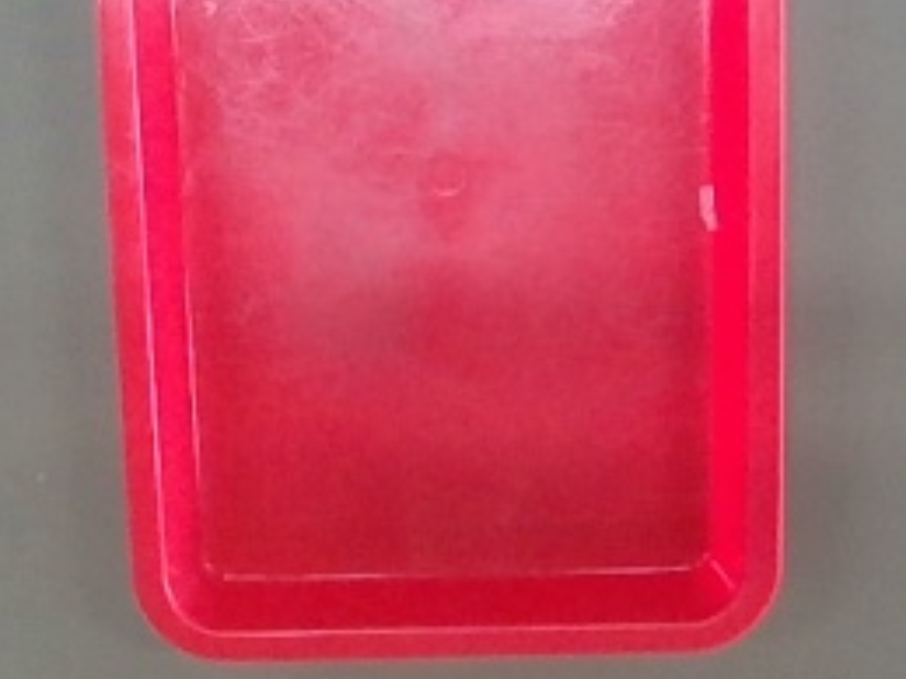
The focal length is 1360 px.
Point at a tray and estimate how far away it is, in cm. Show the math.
Location: (442, 78)
Edges: (115, 244), (779, 232)
Apparent size = sqrt((779 - 115)^2 + (244 - 232)^2) = 664 px
True size: about 26.8 cm
Depth = focal length * true size / apparent size = 1360 * 26.8 / 664 = 54.9 cm
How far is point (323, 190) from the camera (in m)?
0.566
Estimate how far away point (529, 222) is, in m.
0.567
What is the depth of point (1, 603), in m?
0.592
